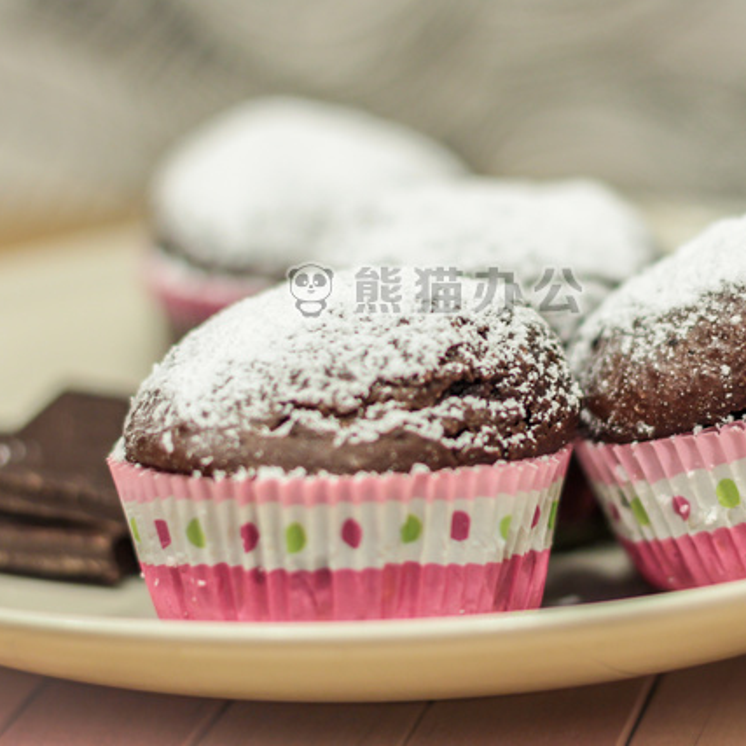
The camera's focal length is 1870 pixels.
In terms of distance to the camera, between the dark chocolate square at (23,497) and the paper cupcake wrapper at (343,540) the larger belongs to the dark chocolate square.
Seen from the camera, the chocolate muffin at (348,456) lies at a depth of twenty-seven centimetres.
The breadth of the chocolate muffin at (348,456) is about seven centimetres.
